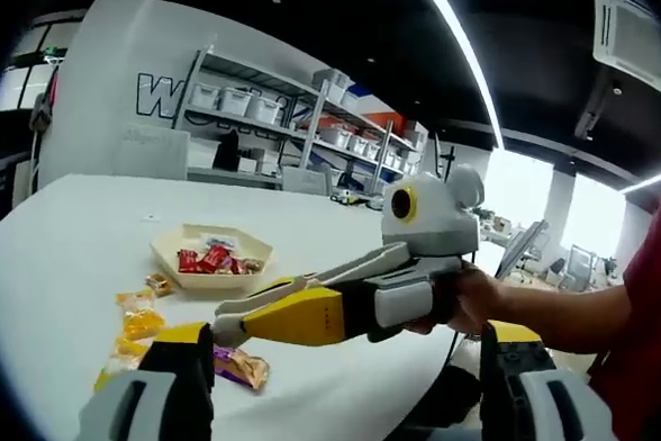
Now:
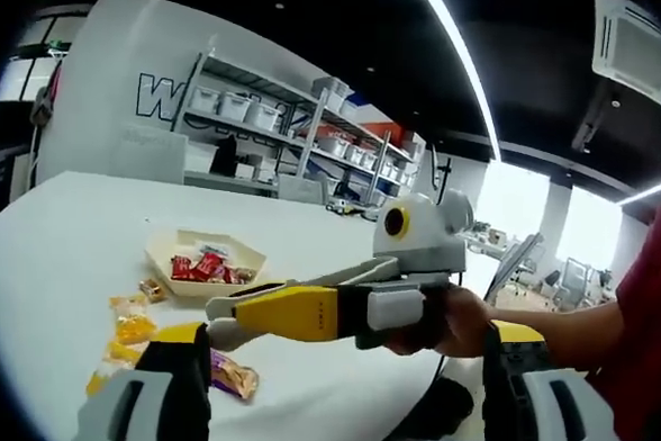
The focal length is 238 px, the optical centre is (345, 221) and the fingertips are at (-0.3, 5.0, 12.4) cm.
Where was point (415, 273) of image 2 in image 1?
[425, 258]
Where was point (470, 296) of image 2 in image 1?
[482, 276]
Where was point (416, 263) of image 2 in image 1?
[426, 246]
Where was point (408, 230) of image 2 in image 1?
[416, 211]
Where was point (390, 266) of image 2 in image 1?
[400, 250]
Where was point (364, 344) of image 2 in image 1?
[375, 338]
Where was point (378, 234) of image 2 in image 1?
[385, 219]
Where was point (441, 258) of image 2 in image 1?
[451, 240]
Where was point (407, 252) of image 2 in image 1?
[416, 235]
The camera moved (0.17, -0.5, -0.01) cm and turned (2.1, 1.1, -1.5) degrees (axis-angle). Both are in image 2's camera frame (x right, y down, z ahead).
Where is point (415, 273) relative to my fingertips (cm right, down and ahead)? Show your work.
Same point in image 1: (425, 258)
Lens distortion: small
Without the rotation = (425, 258) rotated by (-2.1, -1.1, 1.5) degrees = (419, 269)
Shift in x = 419 - 415 = 4 px, too small to triangulate
Depth by eye ≈ 16.9 cm
Right of the camera ≈ 5.2 cm
Down from the camera ≈ 3.9 cm
From the fingertips = (right, down, depth) - fingertips = (5.2, 3.9, 16.9) - (-0.3, 5.0, 12.4) = (5.5, -1.1, 4.5) cm
Between the fingers? no
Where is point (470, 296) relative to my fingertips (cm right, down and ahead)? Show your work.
Same point in image 1: (482, 276)
Lens distortion: too large to triangulate
Depth by eye ≈ 17.7 cm
Right of the camera ≈ 10.7 cm
Down from the camera ≈ 6.4 cm
From the fingertips = (right, down, depth) - fingertips = (10.7, 6.4, 17.7) - (-0.3, 5.0, 12.4) = (11.0, 1.4, 5.3) cm
Between the fingers? no
